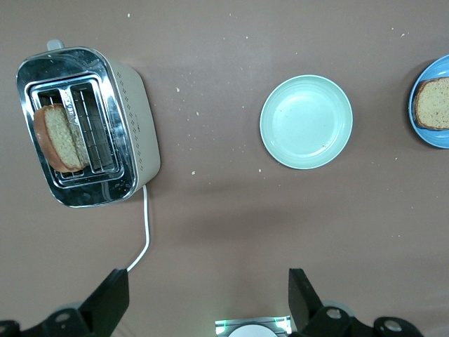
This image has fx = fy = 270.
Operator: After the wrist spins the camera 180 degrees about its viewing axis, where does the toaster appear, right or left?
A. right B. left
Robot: A
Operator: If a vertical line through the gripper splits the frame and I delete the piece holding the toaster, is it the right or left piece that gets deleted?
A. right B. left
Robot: B
